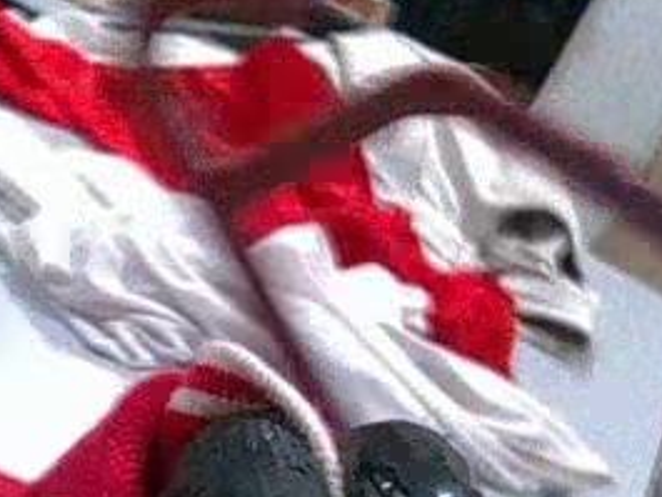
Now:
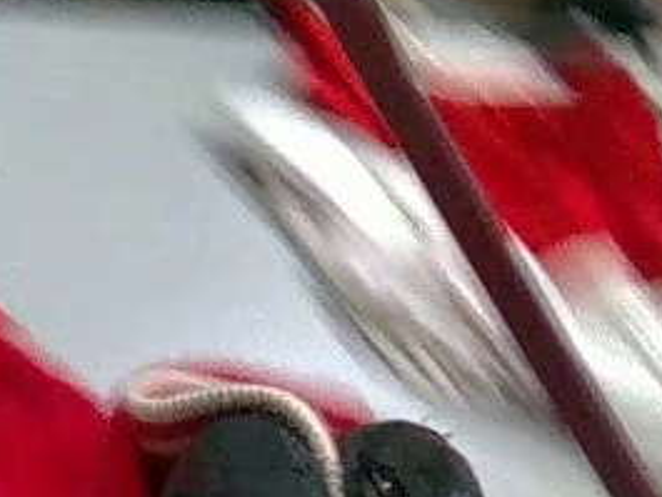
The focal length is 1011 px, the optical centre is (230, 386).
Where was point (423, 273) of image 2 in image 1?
[116, 248]
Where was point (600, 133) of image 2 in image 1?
[284, 112]
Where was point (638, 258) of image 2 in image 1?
[324, 223]
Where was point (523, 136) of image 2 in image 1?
[214, 119]
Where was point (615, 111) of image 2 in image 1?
[296, 90]
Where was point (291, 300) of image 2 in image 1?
out of view
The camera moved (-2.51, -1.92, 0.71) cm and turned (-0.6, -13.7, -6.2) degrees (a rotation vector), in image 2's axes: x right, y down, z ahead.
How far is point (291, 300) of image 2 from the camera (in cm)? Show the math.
In image 1: out of view, so can't triangulate
Estimated depth ≈ 53.8 cm
